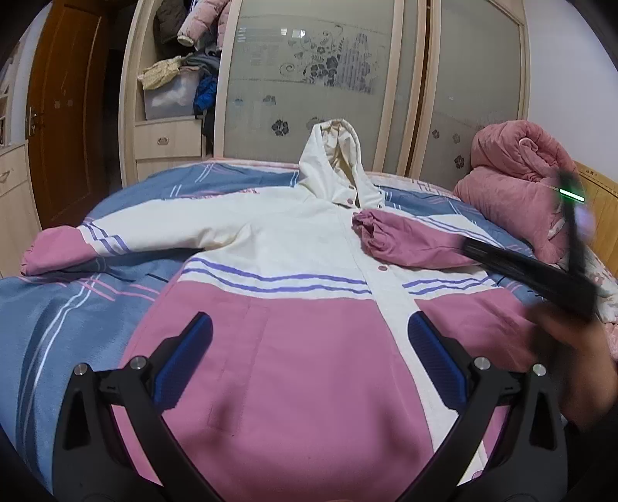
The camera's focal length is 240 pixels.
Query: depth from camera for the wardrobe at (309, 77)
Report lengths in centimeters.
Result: Maybe 86.8 centimeters.
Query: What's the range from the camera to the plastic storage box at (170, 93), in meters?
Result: I'd estimate 0.874 meters.
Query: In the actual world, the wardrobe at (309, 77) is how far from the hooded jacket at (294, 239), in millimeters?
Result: approx 887 millimeters
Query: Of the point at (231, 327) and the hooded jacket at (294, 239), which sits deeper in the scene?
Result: The hooded jacket at (294, 239), I'd say.
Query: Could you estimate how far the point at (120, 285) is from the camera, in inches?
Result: About 9.2 inches from the camera.
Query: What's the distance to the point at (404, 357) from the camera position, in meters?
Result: That's 0.205 meters.
